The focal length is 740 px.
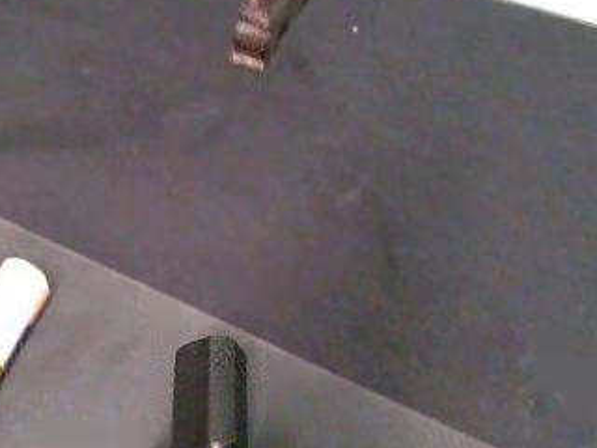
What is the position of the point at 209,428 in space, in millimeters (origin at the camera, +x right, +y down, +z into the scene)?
(-19, 44, 157)

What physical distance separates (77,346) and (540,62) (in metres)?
0.220

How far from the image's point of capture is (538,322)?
23.5 centimetres

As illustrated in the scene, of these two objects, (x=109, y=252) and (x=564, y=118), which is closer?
(x=109, y=252)

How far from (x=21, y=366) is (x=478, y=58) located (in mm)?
217

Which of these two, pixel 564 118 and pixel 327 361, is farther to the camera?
pixel 564 118

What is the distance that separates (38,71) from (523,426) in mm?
208

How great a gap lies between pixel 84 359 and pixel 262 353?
5.1cm

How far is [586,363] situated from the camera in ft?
0.750

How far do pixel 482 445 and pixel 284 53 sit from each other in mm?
169

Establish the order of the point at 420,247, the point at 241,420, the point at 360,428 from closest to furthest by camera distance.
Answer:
the point at 241,420, the point at 360,428, the point at 420,247

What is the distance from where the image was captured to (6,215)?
0.228 m

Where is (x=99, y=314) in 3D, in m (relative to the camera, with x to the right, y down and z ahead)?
(-0.059, 0.027, 0.210)

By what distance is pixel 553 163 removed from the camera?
280mm

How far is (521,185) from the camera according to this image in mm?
271

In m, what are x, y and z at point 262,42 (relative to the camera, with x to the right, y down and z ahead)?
(-0.015, -0.069, 0.284)

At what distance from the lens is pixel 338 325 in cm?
22.3

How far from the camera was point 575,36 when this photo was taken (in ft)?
1.085

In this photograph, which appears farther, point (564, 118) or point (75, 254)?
point (564, 118)

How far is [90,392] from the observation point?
0.638ft

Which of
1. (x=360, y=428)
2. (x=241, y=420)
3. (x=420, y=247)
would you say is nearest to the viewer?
(x=241, y=420)

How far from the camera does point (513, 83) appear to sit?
1.005 feet

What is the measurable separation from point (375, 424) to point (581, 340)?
7.1 cm
